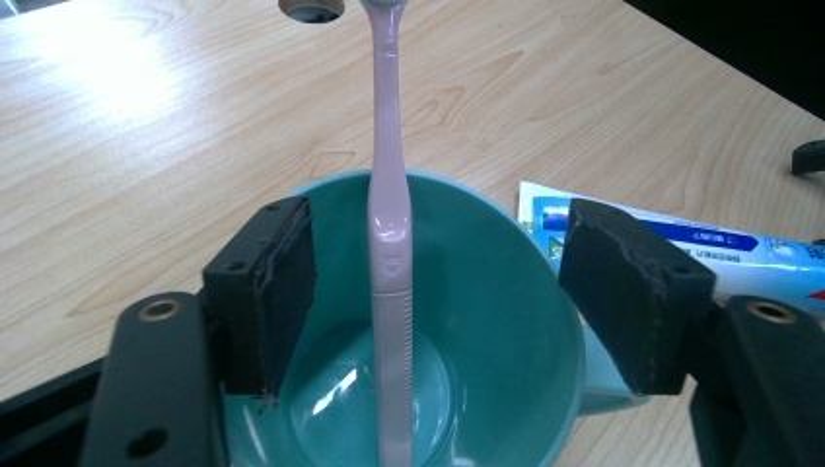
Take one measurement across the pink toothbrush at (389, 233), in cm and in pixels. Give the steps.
Actual span ≈ 1.0 cm
Edges: (369, 233), (411, 233)
Apparent span = 411 - 369 = 42 px
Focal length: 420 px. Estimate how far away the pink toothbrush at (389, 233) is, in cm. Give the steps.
Depth = focal length × actual span / apparent span = 420 × 1.0 / 42 = 10.0 cm
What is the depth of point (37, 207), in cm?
20.3
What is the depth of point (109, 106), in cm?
24.1
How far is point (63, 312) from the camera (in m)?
0.180
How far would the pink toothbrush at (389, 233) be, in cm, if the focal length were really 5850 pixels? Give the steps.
Depth = focal length × actual span / apparent span = 5850 × 1.0 / 42 = 139.3 cm
